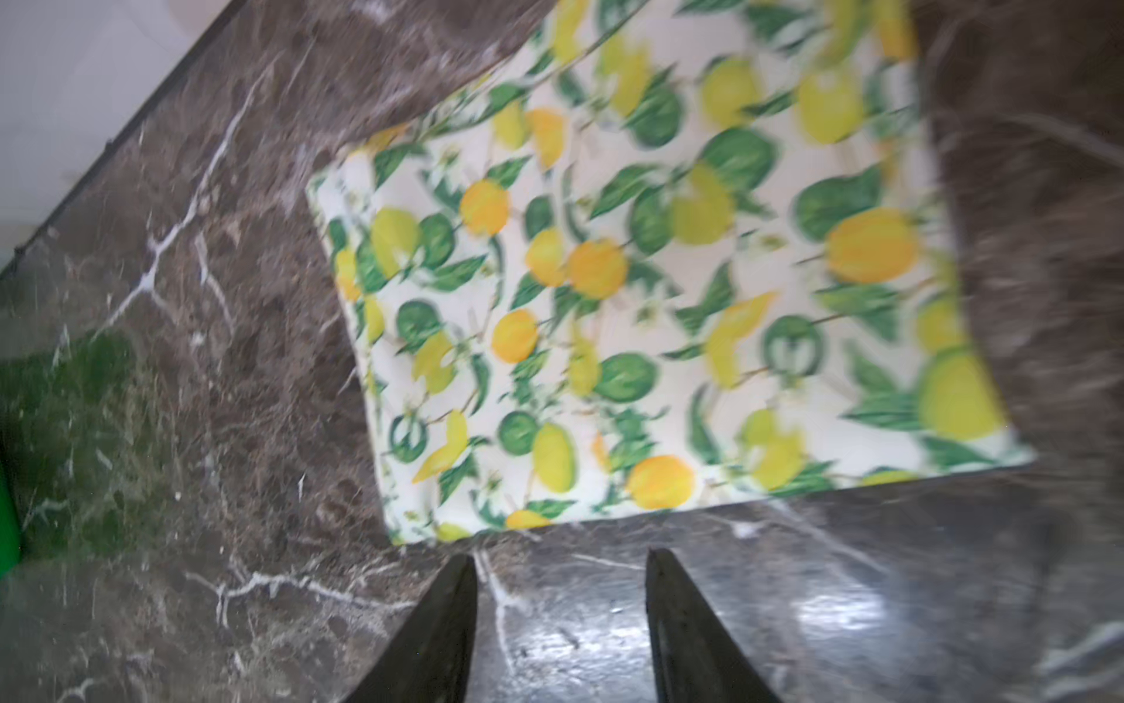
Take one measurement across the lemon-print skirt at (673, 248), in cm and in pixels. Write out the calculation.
Physical span ≈ 23.5 cm
Edge pixels: (338, 292), (945, 213)
Span in the image = sqrt((945 - 338)^2 + (292 - 213)^2) = 612 px
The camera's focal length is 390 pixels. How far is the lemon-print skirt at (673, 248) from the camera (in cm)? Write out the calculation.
Depth = focal length * physical span / span in the image = 390 * 23.5 / 612 = 15.0 cm
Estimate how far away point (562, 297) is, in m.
0.157
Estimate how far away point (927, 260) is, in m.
0.115
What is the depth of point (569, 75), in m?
0.148
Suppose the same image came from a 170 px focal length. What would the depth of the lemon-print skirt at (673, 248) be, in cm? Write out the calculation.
Depth = focal length * physical span / span in the image = 170 * 23.5 / 612 = 6.5 cm
